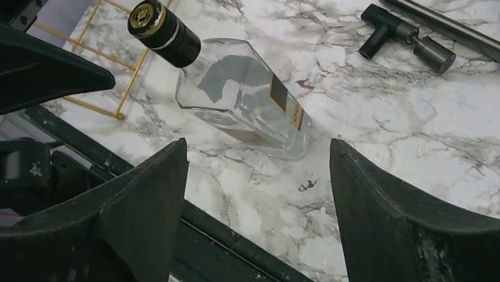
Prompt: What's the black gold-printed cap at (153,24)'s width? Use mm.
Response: 26 mm.

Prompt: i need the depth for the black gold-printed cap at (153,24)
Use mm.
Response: 228 mm.

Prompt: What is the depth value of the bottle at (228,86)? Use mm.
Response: 292 mm.

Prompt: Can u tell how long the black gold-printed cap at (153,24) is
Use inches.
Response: 2.0 in.

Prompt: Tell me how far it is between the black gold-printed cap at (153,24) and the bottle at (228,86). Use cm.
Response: 8.4 cm.

